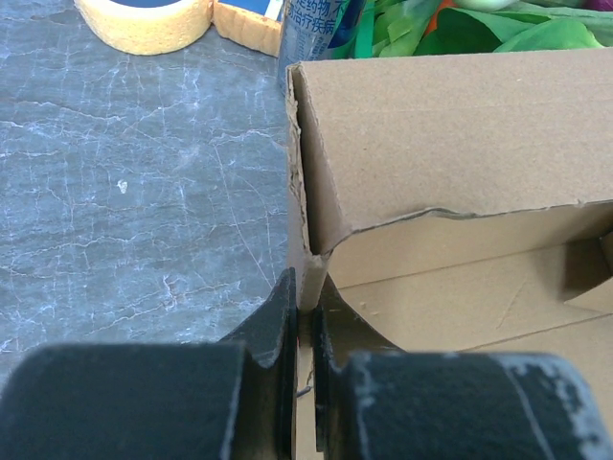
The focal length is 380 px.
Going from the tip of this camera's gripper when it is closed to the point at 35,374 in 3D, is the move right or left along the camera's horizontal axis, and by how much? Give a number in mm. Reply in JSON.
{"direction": "left", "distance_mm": 22}

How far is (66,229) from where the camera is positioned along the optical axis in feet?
0.827

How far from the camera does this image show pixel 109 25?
0.279m

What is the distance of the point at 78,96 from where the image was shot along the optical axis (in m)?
0.285

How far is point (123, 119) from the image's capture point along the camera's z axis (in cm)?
28.4

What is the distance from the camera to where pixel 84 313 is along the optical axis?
23.7 centimetres

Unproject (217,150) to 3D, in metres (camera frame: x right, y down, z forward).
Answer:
(-0.072, -0.061, 0.287)

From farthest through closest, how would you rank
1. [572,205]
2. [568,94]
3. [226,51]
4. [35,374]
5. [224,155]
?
[226,51], [224,155], [568,94], [572,205], [35,374]

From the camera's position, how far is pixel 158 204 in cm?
26.7

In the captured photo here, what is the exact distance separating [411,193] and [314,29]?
0.650ft

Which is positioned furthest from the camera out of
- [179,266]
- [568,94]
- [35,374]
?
[179,266]

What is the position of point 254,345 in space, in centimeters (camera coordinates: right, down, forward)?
(-1.2, 2.4, 7.8)

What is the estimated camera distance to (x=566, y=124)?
96mm

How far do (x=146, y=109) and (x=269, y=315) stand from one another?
253 millimetres

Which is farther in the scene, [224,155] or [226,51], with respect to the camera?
[226,51]

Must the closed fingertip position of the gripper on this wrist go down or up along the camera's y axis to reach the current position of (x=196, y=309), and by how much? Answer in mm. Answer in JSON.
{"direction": "down", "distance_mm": 32}

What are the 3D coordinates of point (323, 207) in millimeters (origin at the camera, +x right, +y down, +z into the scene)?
(2, -5, 84)

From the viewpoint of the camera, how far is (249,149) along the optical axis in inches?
11.44

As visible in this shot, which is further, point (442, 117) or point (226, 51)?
point (226, 51)

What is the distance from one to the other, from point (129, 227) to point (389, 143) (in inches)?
8.85

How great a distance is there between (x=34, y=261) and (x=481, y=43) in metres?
0.339

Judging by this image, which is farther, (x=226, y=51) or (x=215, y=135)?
(x=226, y=51)

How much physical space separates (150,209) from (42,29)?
18.3 centimetres

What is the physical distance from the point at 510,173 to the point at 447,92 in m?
0.029

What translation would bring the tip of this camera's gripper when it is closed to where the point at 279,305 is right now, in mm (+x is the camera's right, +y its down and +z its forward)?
(-7, 2, -42)

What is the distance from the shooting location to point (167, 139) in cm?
28.4

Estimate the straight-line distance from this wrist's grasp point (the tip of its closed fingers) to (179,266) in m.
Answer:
0.137
